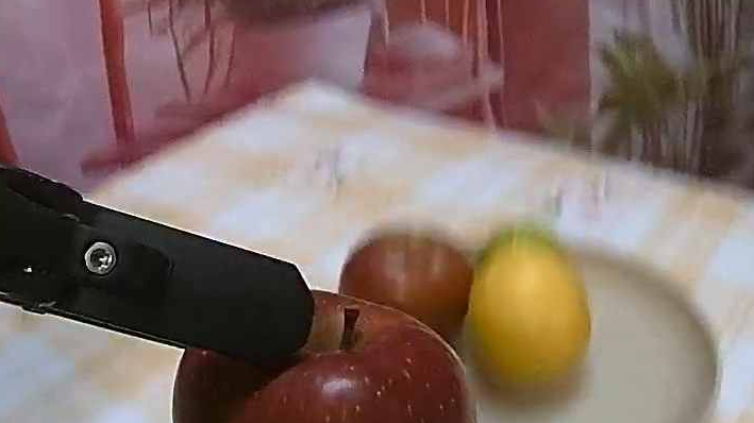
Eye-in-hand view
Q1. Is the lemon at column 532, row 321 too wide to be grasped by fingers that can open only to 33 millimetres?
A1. yes

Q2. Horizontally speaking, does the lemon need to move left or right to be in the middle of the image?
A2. left

